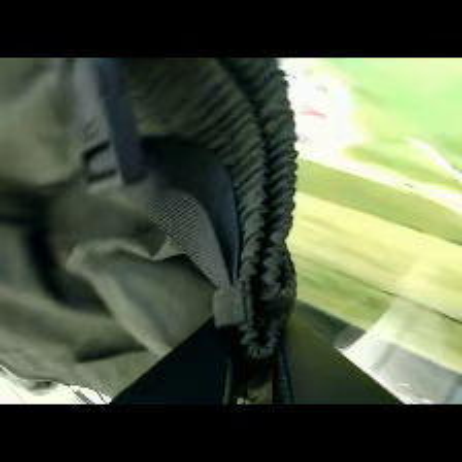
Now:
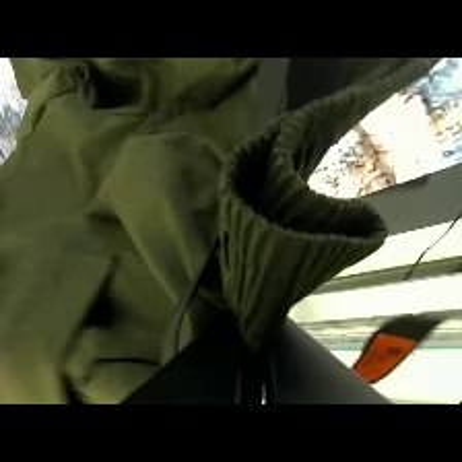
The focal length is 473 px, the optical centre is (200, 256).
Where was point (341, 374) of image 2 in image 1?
on the gripper
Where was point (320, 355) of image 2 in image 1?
on the gripper
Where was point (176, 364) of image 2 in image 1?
on the gripper
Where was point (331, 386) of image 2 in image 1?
on the gripper
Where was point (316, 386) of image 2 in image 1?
on the gripper
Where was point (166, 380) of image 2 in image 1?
on the gripper
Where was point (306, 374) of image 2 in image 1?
on the gripper
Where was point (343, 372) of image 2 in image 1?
on the gripper
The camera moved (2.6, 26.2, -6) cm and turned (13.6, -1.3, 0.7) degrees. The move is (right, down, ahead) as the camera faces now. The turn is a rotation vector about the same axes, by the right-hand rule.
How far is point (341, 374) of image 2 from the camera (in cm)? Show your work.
Same point in image 1: it moves with the camera, so can't triangulate
Estimated depth ~ 11.1 cm
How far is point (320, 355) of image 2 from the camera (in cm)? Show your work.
Same point in image 1: it moves with the camera, so can't triangulate
Estimated depth ~ 12.1 cm
